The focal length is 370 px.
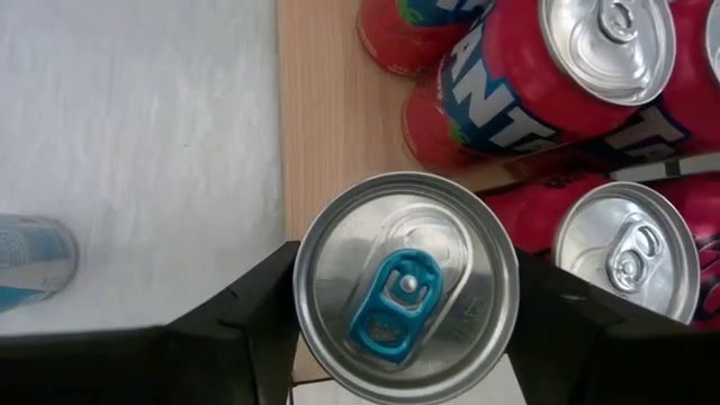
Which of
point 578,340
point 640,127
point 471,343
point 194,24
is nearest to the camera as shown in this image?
point 578,340

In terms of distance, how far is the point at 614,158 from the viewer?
7.03 inches

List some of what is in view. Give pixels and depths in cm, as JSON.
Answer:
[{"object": "slim blue-tabbed can", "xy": [406, 296], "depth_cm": 8.6}]

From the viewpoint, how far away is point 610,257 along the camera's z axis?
0.122 metres

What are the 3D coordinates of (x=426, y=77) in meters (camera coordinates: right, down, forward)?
(0.038, -0.071, 0.206)

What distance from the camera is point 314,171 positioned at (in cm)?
22.4

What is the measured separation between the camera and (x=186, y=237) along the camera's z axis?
24.5cm

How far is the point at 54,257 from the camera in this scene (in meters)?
0.197

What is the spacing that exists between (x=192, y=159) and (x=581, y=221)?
231 mm

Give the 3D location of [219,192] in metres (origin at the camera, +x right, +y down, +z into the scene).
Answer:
(-0.097, -0.007, 0.252)

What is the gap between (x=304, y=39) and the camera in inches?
9.03

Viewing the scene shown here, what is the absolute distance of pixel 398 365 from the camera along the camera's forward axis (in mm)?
84

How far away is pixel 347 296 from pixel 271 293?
0.020m

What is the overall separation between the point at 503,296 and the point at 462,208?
0.023 meters

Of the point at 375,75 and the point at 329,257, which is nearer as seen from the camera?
the point at 329,257

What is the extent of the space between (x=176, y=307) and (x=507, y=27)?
24.4 cm

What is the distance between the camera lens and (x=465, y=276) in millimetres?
88

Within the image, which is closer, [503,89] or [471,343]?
[471,343]
